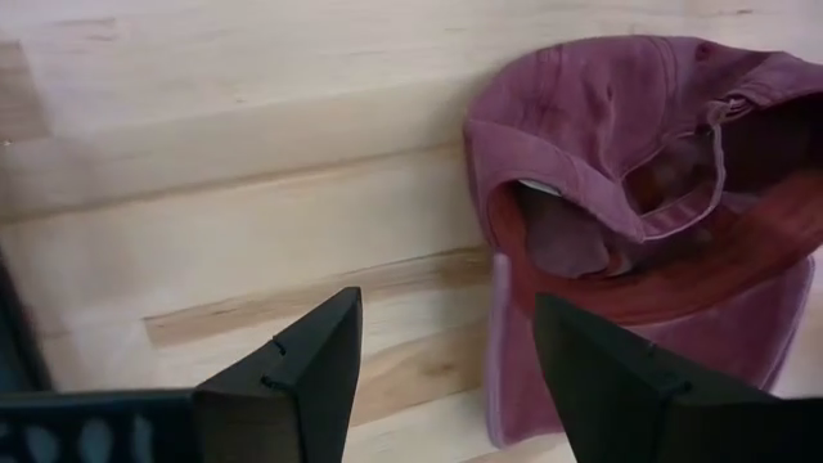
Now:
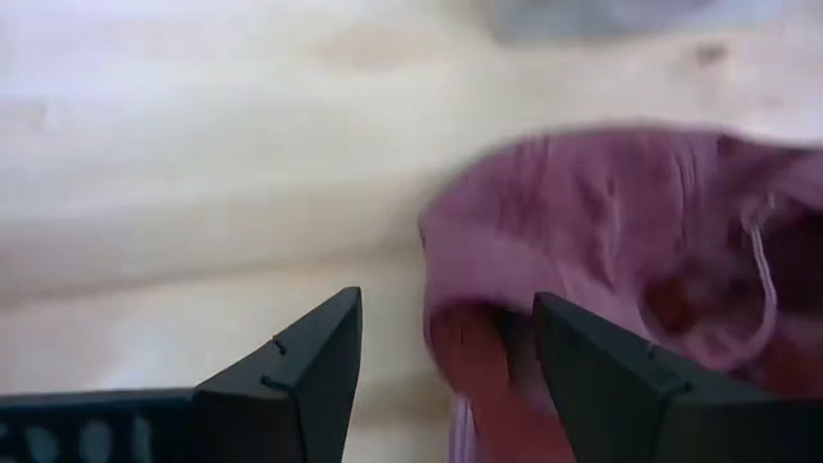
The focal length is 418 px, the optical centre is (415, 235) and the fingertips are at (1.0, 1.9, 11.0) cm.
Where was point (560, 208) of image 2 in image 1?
[567, 110]
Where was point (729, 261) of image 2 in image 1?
[694, 151]
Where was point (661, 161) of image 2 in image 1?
[650, 67]
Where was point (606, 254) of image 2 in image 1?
[601, 148]
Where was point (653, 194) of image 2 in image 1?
[642, 96]
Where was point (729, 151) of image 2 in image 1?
[705, 56]
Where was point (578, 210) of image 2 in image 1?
[584, 112]
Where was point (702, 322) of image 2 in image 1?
[668, 200]
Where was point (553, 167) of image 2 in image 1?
[566, 74]
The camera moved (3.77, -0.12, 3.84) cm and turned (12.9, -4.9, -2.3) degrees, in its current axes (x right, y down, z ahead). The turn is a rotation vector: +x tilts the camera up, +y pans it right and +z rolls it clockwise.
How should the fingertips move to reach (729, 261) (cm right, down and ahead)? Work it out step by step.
Same point in image 1: (694, 151)
Lens distortion: small, but there's too little parallax to triangulate reliably
Estimated depth ≈ 15.9 cm
Right of the camera ≈ 12.1 cm
Down from the camera ≈ 1.0 cm
From the fingertips = (right, down, depth) − fingertips = (12.1, 1.0, 15.9) − (1.0, 1.9, 11.0) = (11.1, -0.9, 4.9) cm
Would closing now pinch that exact spot? no
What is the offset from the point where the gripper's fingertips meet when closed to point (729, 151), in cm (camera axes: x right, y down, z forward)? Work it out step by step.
Same point in image 1: (705, 56)
Lens distortion: small, but there's too little parallax to triangulate reliably
Estimated depth ≈ 16.6 cm
Right of the camera ≈ 12.7 cm
Down from the camera ≈ -3.4 cm
From the fingertips = (right, down, depth) − fingertips = (12.7, -3.4, 16.6) − (1.0, 1.9, 11.0) = (11.7, -5.3, 5.6) cm
Would closing now pinch that exact spot? no
